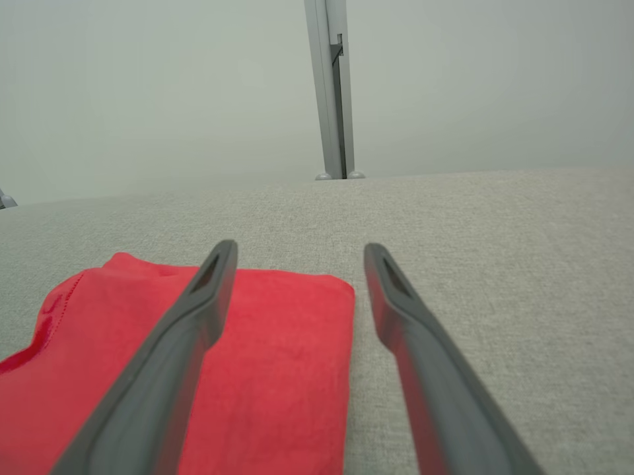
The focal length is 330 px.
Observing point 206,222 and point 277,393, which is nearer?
point 277,393

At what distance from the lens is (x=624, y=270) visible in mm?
217

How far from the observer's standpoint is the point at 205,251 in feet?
0.96

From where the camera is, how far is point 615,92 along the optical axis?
535 mm

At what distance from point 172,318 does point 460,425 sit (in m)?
0.06

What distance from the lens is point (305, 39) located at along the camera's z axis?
56.7cm

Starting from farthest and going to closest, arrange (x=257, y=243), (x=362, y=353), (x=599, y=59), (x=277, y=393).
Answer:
(x=599, y=59)
(x=257, y=243)
(x=362, y=353)
(x=277, y=393)

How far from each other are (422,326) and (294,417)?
0.314 feet

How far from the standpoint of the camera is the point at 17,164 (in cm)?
82.7

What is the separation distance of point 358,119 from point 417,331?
61.7 centimetres

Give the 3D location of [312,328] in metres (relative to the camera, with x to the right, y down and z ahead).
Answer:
(-0.002, 0.051, 0.181)

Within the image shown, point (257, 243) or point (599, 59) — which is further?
point (599, 59)

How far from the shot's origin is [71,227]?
15.08 inches

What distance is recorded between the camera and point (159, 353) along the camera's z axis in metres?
0.07

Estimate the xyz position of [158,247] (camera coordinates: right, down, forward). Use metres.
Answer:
(-0.153, 0.010, 0.306)

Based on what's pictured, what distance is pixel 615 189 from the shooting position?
31.2cm

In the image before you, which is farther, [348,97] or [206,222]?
[348,97]

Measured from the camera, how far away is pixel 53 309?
21.0 cm

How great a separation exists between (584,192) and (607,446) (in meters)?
0.26

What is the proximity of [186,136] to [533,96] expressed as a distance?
26.97 inches

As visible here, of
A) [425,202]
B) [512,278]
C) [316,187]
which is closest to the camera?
[512,278]

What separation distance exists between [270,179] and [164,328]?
687mm

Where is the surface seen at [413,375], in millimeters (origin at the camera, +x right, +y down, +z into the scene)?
(20, 29, 69)
